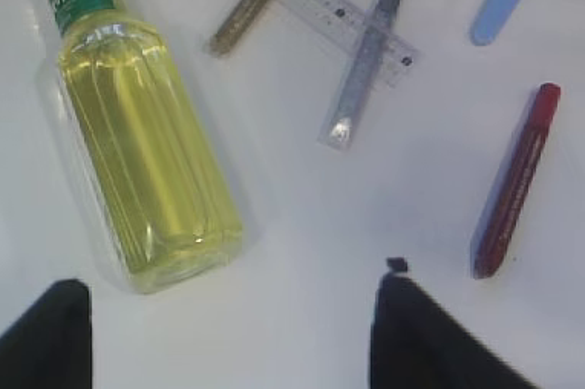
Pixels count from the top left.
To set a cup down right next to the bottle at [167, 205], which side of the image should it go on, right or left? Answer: left
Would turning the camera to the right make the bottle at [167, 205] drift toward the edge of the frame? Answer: yes
